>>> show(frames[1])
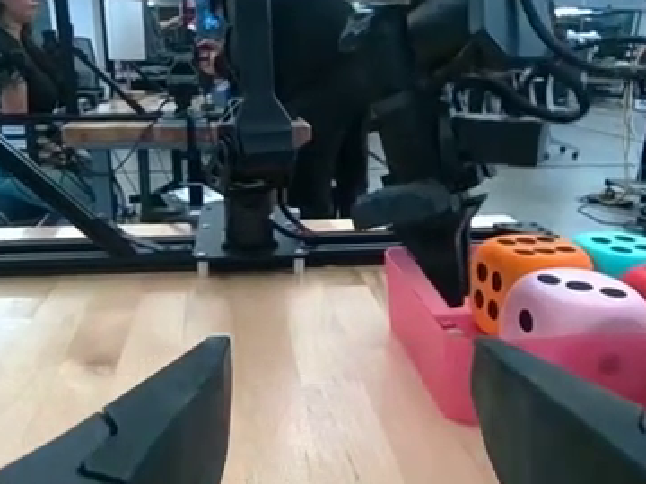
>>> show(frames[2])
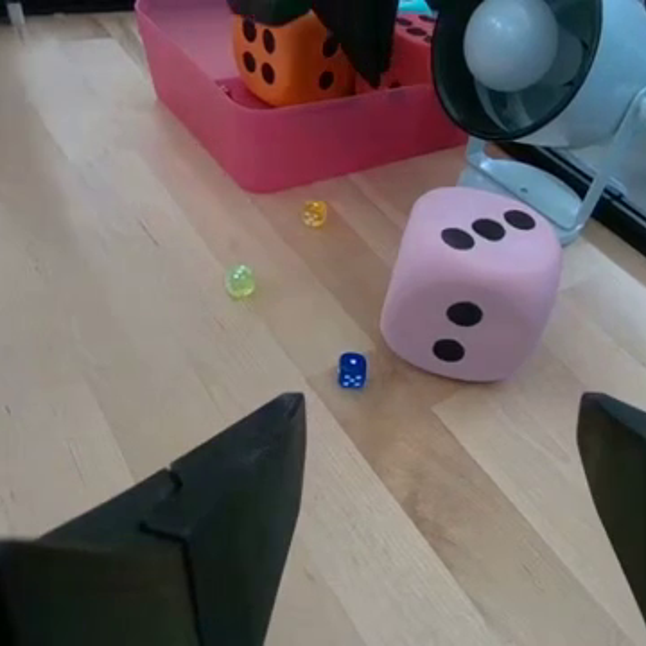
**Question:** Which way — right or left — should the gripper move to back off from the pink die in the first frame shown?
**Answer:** Left

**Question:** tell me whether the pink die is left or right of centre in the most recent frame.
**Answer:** Right

